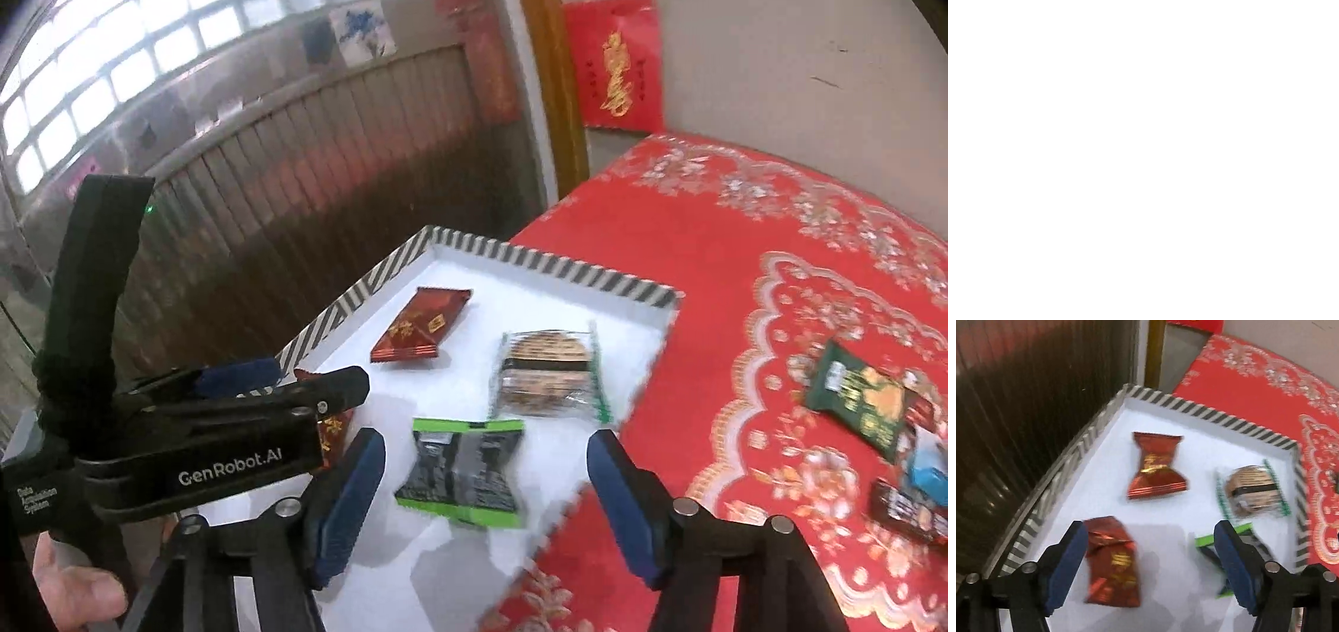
- Report the depth value at the crumpled red candy at 1112,566. Measure in m. Roughly is fine. Answer in a sentence.
- The camera is separated from the crumpled red candy at 1112,566 by 0.13 metres.
- Report the depth value at the striped tray at 1210,412. Measure in m. Roughly is fine. Answer in a sentence.
- The camera is separated from the striped tray at 1210,412 by 0.23 metres.
- Report the depth value at the point at 1174,384. Measure in m. Roughly is fine. Answer in a sentence.
- The camera is separated from the point at 1174,384 by 0.74 metres.
- Report the depth value at the point at 1058,414. Measure in m. Roughly is fine. Answer in a sentence.
- The camera is separated from the point at 1058,414 by 0.39 metres.
- Report the depth value at the point at 1138,614. Measure in m. Roughly is fine. Answer in a sentence.
- The camera is separated from the point at 1138,614 by 0.14 metres.
